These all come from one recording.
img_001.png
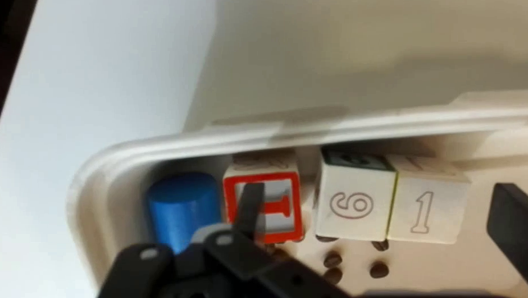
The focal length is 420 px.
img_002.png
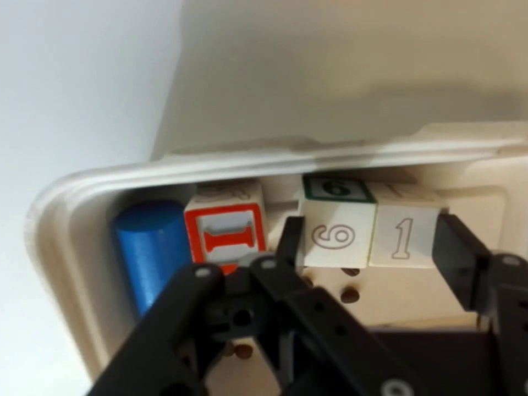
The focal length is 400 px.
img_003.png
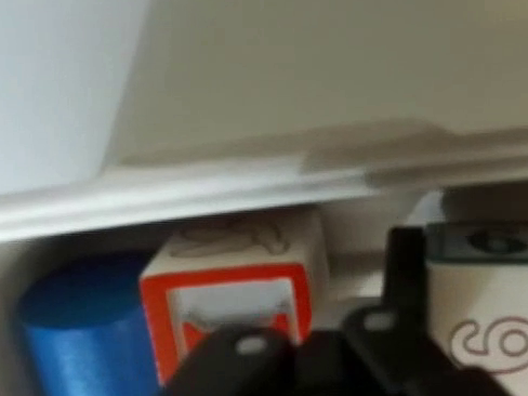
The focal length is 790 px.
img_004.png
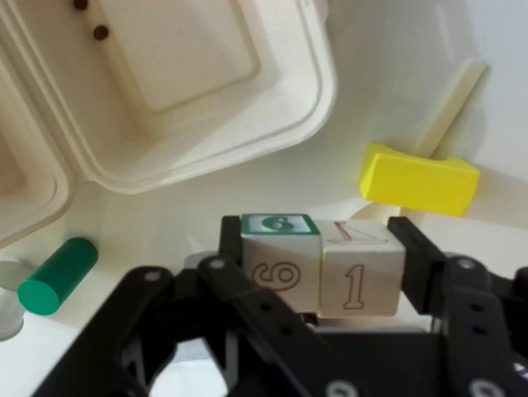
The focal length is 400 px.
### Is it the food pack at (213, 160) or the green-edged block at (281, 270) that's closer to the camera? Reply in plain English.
The green-edged block is the nearer one.

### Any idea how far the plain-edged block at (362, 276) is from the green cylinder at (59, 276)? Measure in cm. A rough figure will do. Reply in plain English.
Looks like 21 cm.

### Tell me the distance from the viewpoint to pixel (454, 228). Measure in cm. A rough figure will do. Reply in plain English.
About 28 cm from the camera.

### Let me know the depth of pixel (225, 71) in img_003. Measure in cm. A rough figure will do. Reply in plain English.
17 cm.

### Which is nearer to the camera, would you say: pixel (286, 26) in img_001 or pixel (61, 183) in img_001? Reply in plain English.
Closer: pixel (286, 26) in img_001

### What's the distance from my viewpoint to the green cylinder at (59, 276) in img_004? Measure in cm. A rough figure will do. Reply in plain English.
About 27 cm from the camera.

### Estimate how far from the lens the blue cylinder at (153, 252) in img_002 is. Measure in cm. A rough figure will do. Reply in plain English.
Close to 17 cm.

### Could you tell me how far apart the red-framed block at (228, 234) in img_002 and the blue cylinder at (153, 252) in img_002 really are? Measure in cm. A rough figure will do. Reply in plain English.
~3 cm

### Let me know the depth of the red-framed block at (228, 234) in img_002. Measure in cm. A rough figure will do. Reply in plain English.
That's 16 cm.

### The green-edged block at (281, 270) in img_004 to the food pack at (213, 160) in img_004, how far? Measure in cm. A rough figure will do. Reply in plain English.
About 10 cm, straight-line.

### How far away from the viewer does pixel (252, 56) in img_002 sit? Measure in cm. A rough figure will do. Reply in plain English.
The camera is 17 cm from pixel (252, 56) in img_002.

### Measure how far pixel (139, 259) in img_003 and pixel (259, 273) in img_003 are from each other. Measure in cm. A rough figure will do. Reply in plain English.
Around 4 cm.

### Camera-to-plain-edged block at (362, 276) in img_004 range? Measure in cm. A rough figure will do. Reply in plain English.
About 15 cm.

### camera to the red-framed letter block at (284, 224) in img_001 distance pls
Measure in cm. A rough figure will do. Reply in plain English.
Depth: 17 cm.

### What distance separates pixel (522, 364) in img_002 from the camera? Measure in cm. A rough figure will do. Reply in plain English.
Estimated at 7 cm.

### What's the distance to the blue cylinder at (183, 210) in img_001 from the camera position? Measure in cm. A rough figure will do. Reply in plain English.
About 17 cm.

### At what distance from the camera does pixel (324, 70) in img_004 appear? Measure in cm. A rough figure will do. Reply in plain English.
That's 21 cm.

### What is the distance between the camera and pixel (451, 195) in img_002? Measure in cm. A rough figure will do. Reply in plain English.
Looks like 19 cm.

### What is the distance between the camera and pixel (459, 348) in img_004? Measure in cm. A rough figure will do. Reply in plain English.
It's 8 cm away.

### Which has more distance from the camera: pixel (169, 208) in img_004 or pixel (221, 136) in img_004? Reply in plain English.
It would be pixel (169, 208) in img_004.

